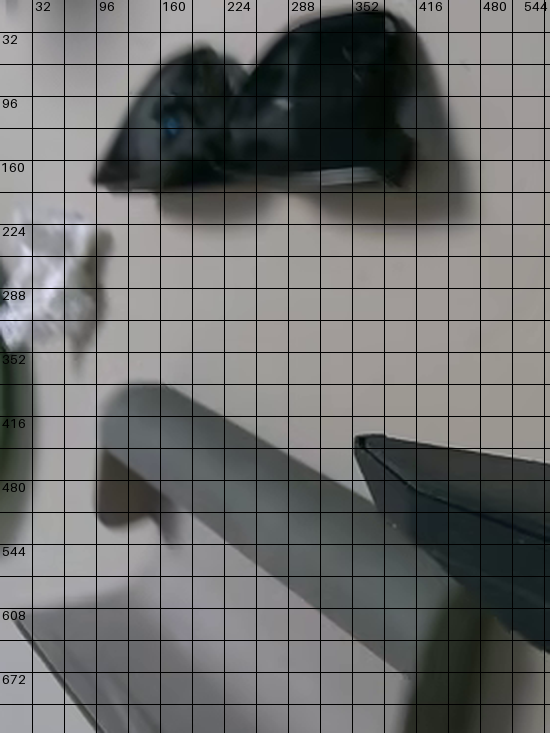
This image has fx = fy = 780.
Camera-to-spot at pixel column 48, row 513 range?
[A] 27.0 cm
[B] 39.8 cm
B
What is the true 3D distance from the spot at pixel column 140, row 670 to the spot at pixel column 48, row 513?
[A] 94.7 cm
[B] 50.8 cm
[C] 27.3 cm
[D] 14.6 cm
D
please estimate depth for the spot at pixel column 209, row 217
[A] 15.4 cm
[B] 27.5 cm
B
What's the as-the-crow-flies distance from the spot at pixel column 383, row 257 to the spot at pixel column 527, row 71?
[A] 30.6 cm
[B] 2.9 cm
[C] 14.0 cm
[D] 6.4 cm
D
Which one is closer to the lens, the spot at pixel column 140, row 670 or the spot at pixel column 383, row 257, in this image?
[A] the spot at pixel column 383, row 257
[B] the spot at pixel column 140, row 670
A
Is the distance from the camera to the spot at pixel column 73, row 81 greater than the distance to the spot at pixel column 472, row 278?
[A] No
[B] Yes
B
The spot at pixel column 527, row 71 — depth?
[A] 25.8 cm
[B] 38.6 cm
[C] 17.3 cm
C
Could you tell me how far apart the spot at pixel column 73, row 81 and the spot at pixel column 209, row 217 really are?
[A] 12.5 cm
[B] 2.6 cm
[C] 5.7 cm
A
